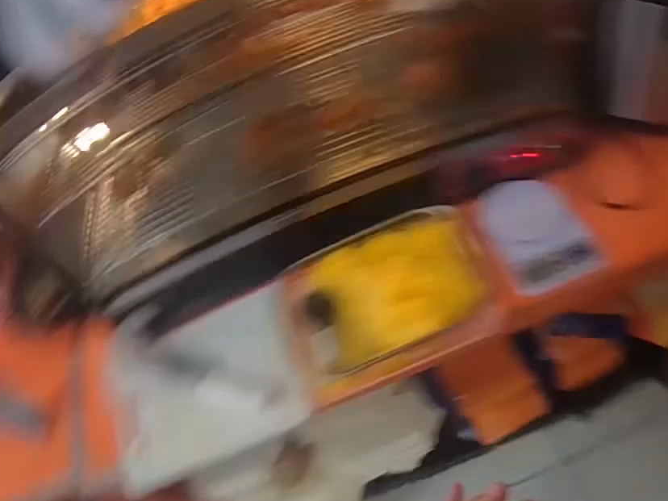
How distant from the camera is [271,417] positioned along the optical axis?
0.677 metres

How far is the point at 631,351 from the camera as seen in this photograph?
42.69 inches

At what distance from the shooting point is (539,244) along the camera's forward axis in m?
0.698

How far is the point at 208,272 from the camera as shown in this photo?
0.836 meters

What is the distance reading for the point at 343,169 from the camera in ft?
2.540

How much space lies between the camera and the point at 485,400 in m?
1.040
